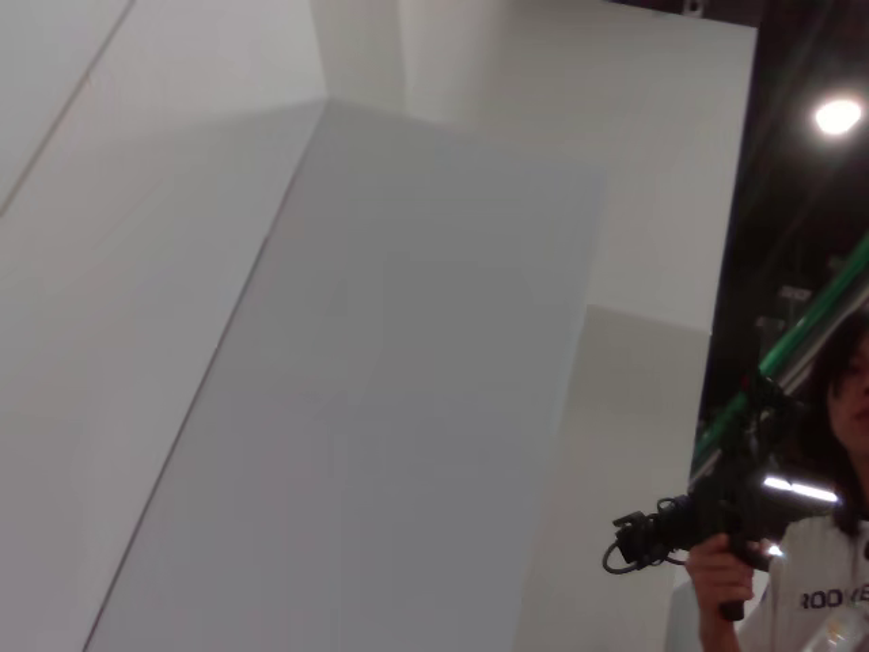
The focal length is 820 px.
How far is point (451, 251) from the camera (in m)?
0.972
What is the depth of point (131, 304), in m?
0.713
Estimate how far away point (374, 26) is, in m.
1.253
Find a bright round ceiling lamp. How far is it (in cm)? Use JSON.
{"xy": [837, 116], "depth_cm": 339.3}
